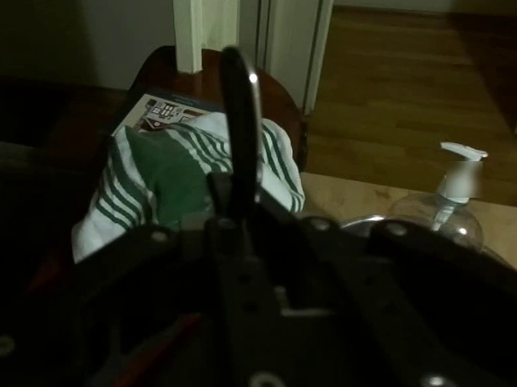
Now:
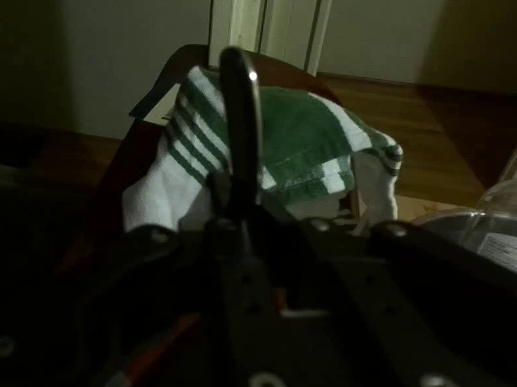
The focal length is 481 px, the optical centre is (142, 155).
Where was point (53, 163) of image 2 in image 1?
[77, 119]
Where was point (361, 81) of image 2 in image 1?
[391, 13]
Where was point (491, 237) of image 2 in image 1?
hidden
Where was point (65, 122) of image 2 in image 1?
[87, 78]
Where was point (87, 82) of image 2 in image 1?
[104, 39]
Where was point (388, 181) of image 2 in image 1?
hidden
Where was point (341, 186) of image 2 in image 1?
hidden
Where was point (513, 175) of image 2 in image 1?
out of view
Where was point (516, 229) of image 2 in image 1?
hidden
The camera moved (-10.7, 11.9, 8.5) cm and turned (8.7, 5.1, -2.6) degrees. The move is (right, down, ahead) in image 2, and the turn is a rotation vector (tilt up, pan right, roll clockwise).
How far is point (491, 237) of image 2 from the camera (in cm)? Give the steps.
Same point in image 1: hidden, so can't triangulate
Depth by eye ≈ 46.2 cm
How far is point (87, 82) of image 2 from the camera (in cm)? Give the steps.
Same point in image 1: (104, 39)
Lens distortion: small
With the camera's turn undone = (104, 39) rotated by (-8.7, -5.1, 2.6) degrees = (66, 111)
Shift in y = 111 − 82 = 29 px
Pixels from centre = 111 − 155 = -44 px
Depth = (focal length × move down − pixels from centre × move ahead) ÷ shift = (481 × 11.9 − (-44) × 8.5) ÷ 29 = (5723.9 − (-374)) ÷ 29 = 6097.9 ÷ 29 = 210.3 cm
